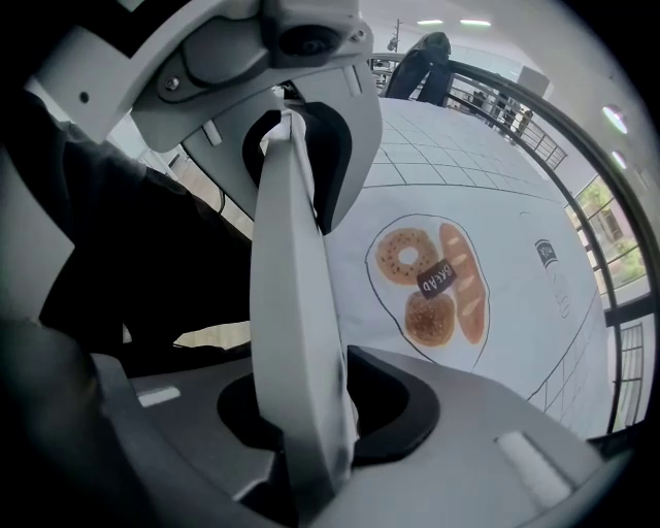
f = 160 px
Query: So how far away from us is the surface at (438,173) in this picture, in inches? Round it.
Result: 7 in or so.
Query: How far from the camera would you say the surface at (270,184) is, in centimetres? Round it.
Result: Roughly 7 cm.
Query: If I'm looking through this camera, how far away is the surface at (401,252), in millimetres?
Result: Looks like 144 mm.
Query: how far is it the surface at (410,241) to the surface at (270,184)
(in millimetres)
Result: Somewhere around 138 mm.
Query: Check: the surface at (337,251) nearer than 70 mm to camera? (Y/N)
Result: N
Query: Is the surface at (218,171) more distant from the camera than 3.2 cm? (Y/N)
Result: Y
